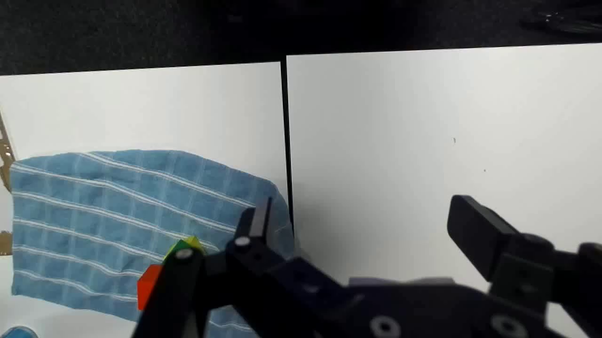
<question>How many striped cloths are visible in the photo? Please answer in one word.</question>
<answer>One</answer>
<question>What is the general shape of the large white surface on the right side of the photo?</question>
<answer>The large white surface appears to be rectangular.</answer>
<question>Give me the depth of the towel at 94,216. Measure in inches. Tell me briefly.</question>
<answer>23.6 inches or so.</answer>
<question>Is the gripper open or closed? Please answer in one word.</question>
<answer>Open</answer>
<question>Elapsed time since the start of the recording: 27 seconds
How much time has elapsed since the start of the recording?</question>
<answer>27 seconds</answer>
